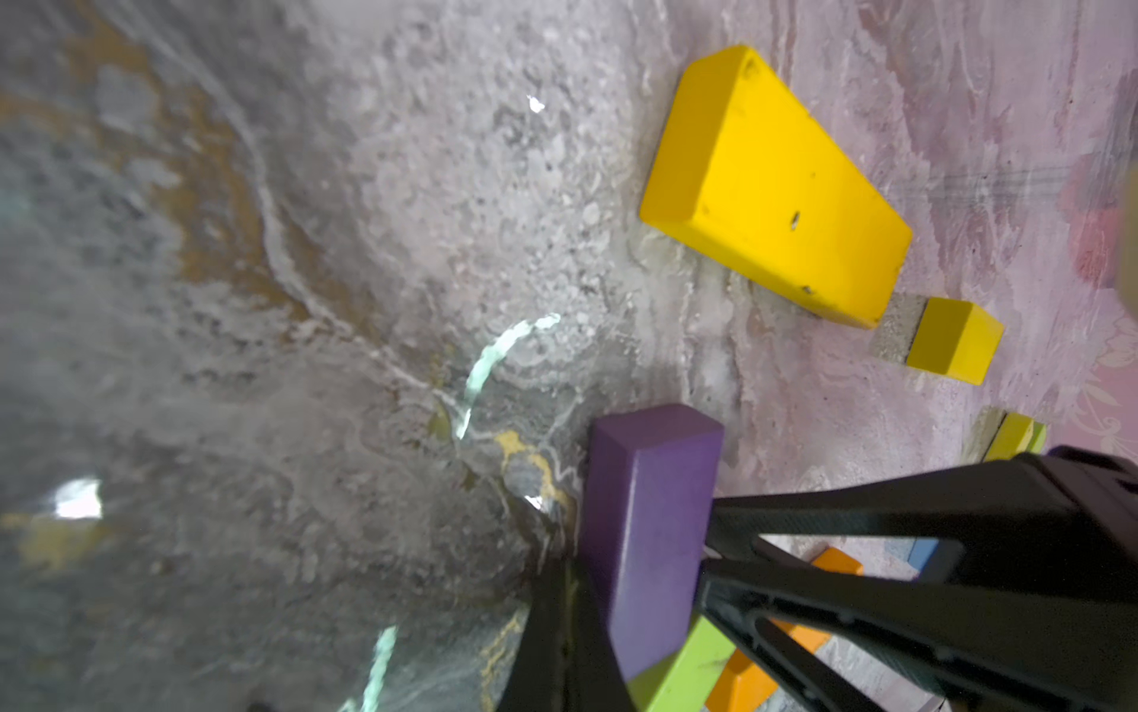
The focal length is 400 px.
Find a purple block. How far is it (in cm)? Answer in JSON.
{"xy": [654, 451], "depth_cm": 8.1}
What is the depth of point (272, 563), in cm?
6.3
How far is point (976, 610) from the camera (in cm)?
7.6
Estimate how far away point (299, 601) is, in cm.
6.7
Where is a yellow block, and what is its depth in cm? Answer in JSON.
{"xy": [958, 332], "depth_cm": 16.6}
